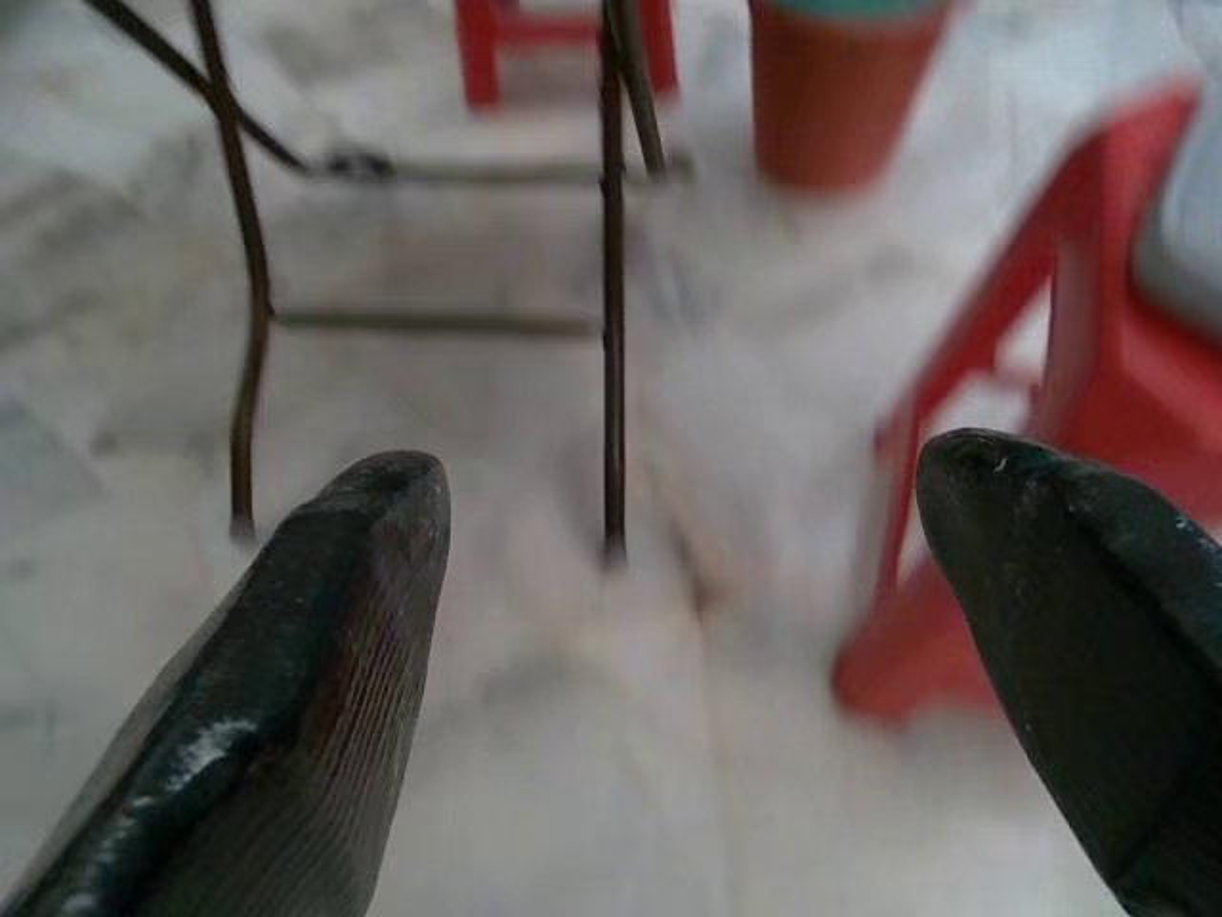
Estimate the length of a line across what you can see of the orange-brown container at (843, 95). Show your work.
True size ≈ 18.2 cm
Endpoints: (754, 95), (914, 96)
Size in the image = √((914 - 754)² + (96 - 95)²) = 160 px
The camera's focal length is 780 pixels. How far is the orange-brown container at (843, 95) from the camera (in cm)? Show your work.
Depth = focal length · true size / size in the image = 780 · 18.2 / 160 = 88.7 cm
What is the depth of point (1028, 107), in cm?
99.4
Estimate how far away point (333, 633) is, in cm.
6.0
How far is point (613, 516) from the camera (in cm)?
81.0
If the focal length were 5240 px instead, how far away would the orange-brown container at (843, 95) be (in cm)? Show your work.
Depth = focal length · true size / size in the image = 5240 · 18.2 / 160 = 596.0 cm
